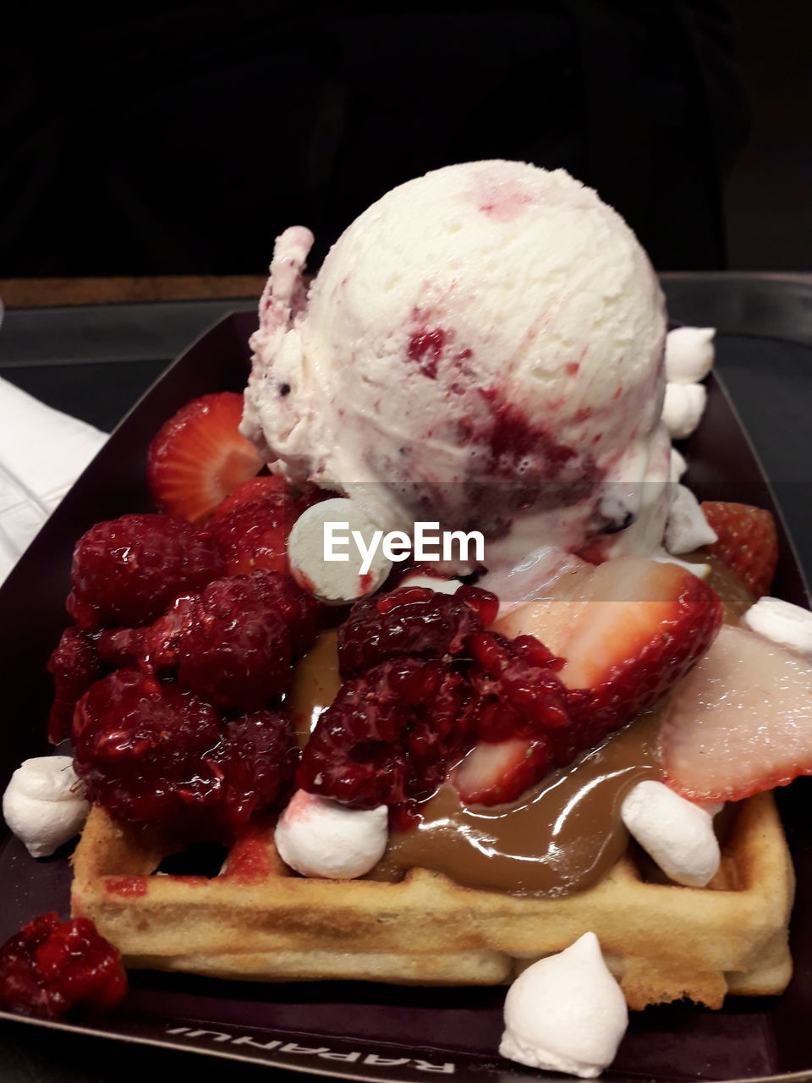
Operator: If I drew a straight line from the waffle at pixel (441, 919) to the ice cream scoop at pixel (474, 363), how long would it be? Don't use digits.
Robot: three inches
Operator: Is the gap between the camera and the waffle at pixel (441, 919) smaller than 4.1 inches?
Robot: no
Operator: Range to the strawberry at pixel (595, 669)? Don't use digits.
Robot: nine inches
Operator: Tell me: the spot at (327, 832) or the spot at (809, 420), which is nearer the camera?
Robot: the spot at (327, 832)
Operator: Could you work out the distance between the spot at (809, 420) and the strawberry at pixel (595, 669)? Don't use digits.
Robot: six inches
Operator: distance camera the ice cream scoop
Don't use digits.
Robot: nine inches
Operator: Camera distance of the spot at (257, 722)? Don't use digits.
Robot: nine inches
